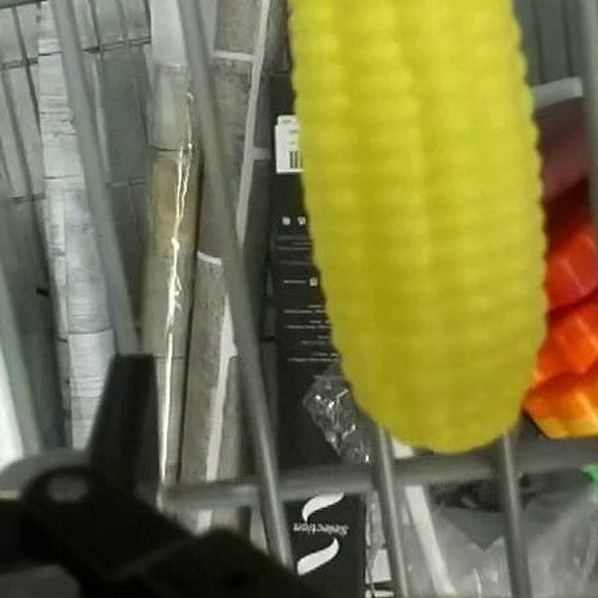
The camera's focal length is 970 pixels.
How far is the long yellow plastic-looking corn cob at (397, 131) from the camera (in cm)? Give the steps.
Physical size ≈ 3.2 cm
Endpoints: (299, 143), (531, 116)
Size in the image = √((531 - 299)² + (143 - 116)²) = 234 px
Depth = focal length × physical size / size in the image = 970 × 3.2 / 234 = 13.3 cm
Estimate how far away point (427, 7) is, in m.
0.125
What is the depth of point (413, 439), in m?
0.143
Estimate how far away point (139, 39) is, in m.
0.741
